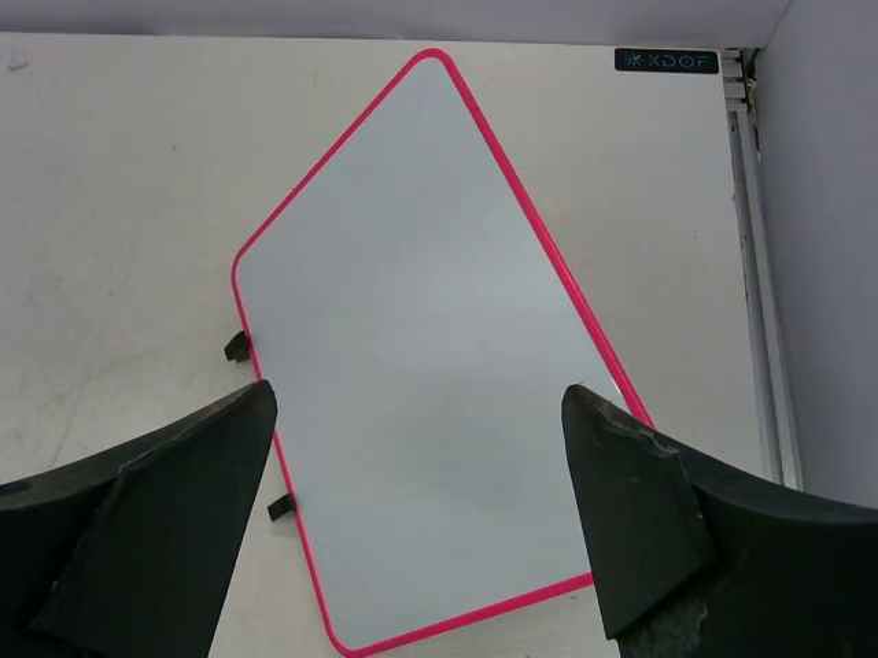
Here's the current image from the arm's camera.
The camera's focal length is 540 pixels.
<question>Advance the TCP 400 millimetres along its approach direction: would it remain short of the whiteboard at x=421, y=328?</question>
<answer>nope</answer>
